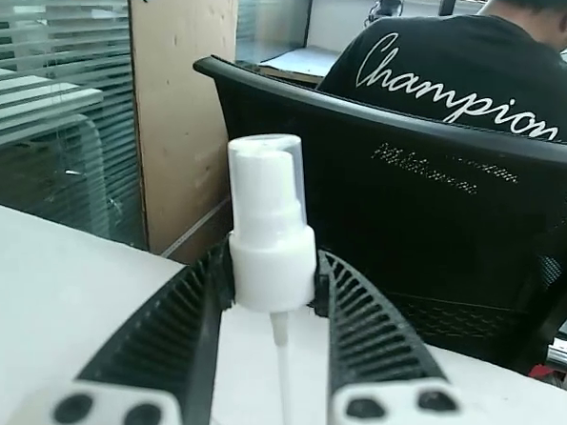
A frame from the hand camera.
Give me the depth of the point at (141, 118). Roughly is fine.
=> Approximately 102 centimetres
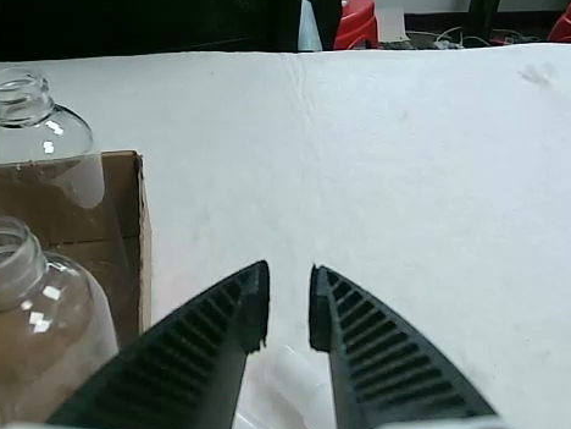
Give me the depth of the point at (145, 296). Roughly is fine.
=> Approximately 24 centimetres
